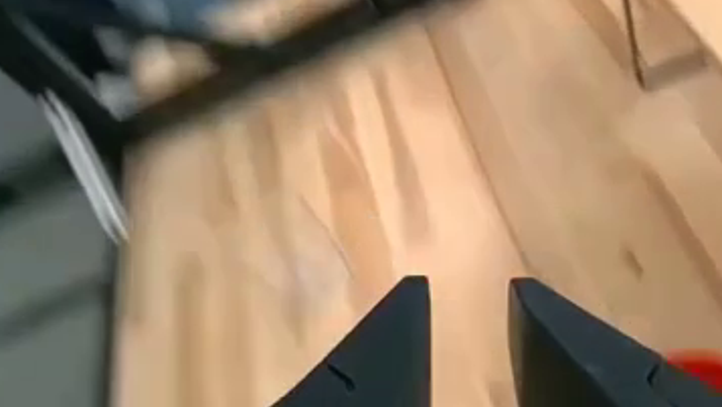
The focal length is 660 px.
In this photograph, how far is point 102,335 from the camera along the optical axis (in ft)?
2.133

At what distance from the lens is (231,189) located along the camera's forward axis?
2.248 feet

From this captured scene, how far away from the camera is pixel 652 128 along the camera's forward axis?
0.507 m

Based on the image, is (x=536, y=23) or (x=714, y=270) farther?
(x=536, y=23)

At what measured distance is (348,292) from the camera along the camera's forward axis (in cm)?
55.1

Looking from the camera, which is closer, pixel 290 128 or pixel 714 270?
pixel 714 270

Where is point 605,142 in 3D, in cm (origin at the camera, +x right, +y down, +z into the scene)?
(19.9, -5.0, 51.9)

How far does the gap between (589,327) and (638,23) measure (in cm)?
56.4

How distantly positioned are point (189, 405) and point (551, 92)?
0.408 meters

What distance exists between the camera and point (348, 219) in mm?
595

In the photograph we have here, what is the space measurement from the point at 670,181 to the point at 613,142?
0.192 feet

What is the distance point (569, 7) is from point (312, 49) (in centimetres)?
28.0

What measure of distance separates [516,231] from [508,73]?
0.568ft

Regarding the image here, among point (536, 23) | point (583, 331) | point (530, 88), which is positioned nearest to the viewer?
point (583, 331)

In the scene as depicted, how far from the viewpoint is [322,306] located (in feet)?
1.821

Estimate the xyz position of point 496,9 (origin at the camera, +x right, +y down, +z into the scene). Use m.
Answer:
(0.140, -0.199, 0.663)

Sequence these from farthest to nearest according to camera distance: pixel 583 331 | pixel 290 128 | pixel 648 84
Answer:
pixel 290 128 → pixel 648 84 → pixel 583 331

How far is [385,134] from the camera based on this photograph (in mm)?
633

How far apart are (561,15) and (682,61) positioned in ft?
0.440

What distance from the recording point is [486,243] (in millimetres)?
518

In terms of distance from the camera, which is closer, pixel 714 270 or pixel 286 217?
pixel 714 270

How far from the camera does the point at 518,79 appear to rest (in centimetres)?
59.6

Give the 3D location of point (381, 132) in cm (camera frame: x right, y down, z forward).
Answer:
(2.1, -6.9, 63.7)
